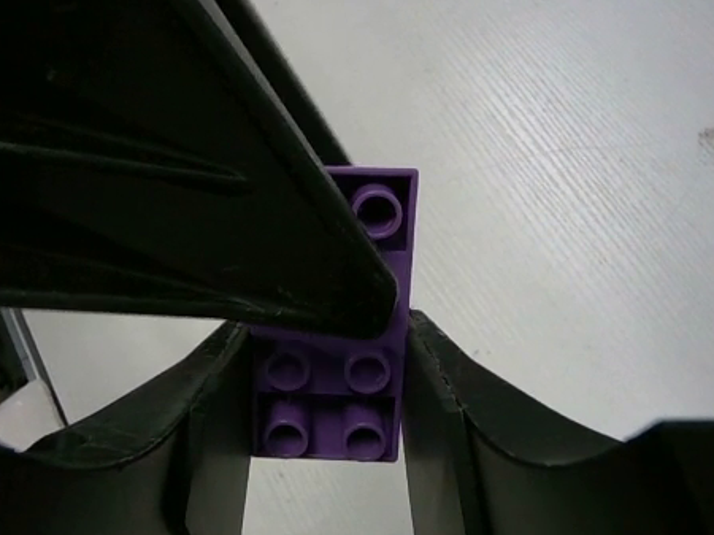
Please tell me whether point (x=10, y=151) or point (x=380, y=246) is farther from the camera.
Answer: point (x=380, y=246)
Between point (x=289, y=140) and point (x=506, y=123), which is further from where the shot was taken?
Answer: point (x=506, y=123)
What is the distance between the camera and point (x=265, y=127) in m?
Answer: 0.09
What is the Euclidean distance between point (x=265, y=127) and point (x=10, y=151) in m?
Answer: 0.04
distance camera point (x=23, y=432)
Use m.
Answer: 0.43
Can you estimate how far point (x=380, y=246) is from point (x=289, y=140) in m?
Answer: 0.03
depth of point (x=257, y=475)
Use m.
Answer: 0.39
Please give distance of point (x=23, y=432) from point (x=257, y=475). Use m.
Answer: 0.18
